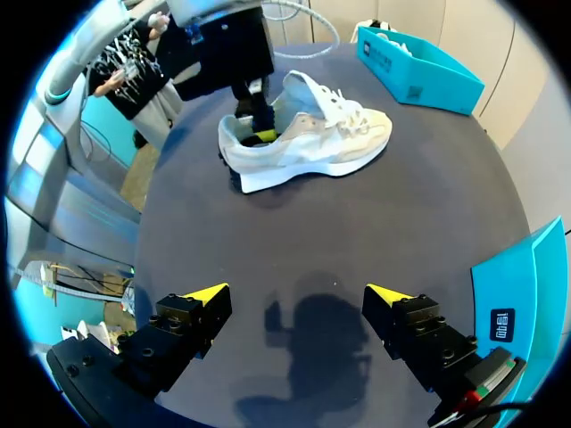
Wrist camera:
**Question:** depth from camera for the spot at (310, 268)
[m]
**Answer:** From the viewpoint of this photo, the spot at (310, 268) is 0.248 m away.

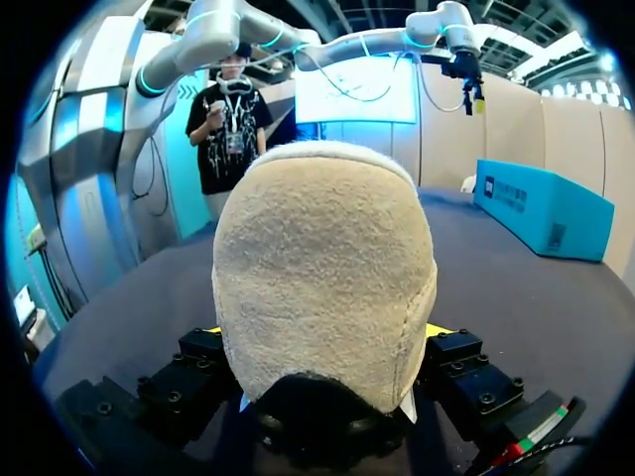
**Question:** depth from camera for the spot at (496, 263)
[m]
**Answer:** From the viewpoint of this photo, the spot at (496, 263) is 0.218 m away.

